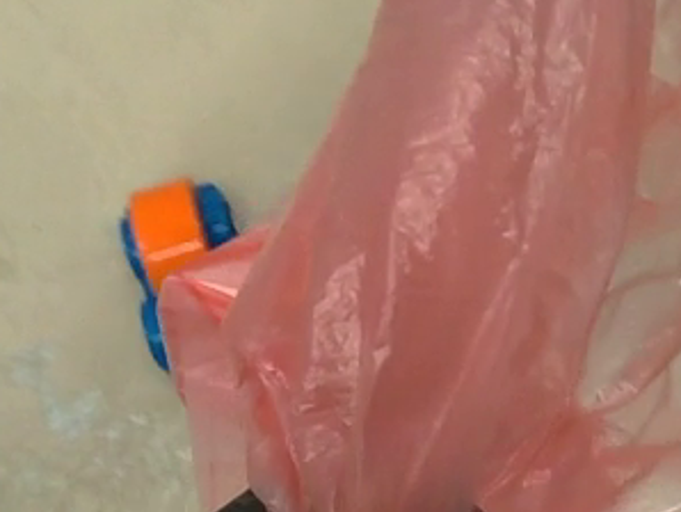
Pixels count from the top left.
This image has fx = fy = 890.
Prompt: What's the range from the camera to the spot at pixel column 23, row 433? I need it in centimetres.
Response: 47.7 cm from the camera.

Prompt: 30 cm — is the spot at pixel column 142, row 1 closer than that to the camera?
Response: nope

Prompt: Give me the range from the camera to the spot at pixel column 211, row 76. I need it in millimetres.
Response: It's 532 mm away.

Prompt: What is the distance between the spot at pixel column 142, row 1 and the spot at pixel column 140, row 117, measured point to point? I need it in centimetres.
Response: Roughly 7.7 cm in a straight line.

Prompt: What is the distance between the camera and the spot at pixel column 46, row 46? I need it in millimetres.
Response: Approximately 546 mm.

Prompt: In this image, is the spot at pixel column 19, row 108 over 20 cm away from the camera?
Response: yep

